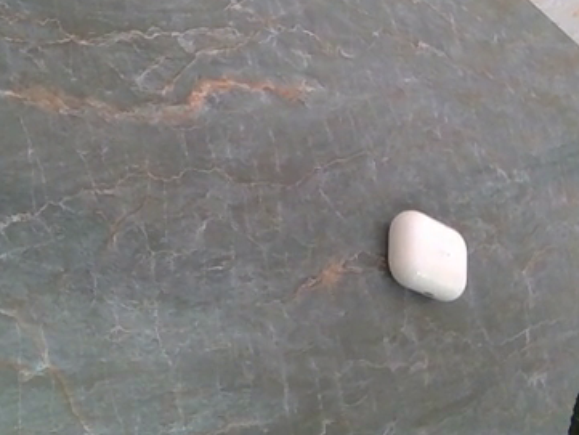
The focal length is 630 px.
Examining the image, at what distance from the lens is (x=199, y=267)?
275 millimetres

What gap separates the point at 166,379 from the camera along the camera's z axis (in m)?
0.252

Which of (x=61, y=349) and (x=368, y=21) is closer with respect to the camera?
(x=61, y=349)

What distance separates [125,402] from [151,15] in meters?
0.171

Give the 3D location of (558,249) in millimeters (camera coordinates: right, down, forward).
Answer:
(217, 25, 523)

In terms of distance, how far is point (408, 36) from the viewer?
17.46 inches

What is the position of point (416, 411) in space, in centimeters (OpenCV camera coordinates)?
(6.8, 10.4, 35.3)

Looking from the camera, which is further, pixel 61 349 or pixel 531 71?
pixel 531 71

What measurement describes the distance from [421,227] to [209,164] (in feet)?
0.443

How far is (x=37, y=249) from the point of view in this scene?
22.7cm

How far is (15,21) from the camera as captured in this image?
0.786ft

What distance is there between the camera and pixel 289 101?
0.341 meters

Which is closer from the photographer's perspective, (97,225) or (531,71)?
(97,225)

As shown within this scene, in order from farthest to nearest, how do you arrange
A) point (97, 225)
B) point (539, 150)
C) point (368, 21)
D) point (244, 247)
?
point (539, 150) → point (368, 21) → point (244, 247) → point (97, 225)

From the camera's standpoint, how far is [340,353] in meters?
0.323

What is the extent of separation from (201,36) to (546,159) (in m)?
0.361

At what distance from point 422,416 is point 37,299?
0.732ft

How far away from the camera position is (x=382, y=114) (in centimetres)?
39.8

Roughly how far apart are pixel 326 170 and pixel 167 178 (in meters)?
0.105

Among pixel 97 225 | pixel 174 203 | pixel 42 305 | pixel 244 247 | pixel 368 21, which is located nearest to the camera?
pixel 42 305

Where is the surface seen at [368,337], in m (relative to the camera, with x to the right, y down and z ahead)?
(0.041, 0.063, 0.340)

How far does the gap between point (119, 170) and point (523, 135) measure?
0.385 meters

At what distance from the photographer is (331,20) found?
0.385 metres
